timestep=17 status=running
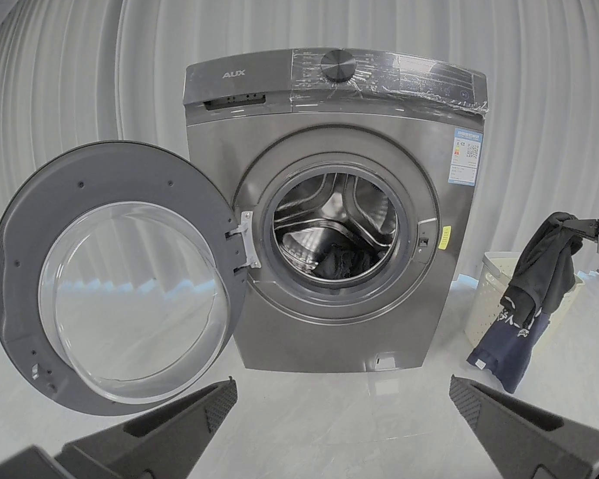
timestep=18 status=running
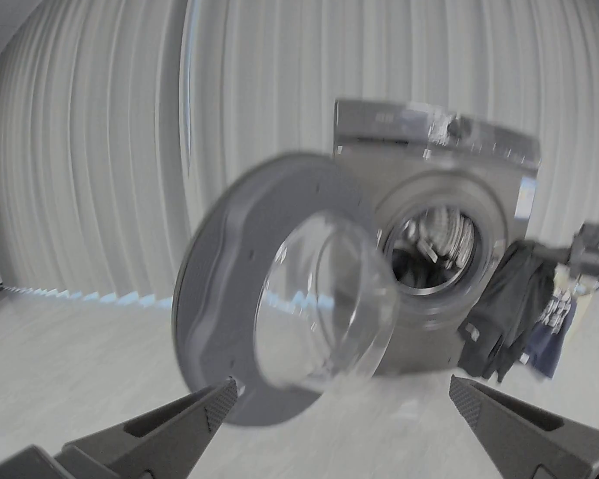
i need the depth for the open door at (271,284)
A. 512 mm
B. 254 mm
B
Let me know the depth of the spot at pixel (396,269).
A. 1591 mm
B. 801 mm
B
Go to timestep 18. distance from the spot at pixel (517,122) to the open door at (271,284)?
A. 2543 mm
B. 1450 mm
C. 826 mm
B
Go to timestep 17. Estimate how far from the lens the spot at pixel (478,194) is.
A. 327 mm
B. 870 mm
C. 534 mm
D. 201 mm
B
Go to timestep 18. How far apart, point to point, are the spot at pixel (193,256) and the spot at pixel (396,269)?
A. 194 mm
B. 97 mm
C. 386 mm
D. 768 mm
D
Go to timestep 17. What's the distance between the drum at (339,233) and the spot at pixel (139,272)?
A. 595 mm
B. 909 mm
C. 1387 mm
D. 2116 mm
A
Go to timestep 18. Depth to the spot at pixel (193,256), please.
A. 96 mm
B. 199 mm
B
